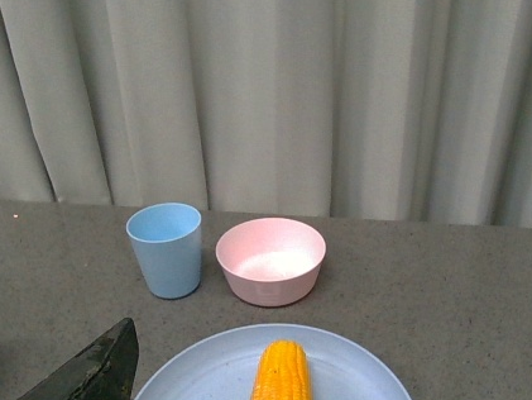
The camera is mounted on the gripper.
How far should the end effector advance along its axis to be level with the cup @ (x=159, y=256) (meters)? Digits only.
0.347
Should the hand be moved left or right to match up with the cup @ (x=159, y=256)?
left
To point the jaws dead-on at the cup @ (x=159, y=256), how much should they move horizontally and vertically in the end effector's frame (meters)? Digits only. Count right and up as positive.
[-0.145, -0.221]
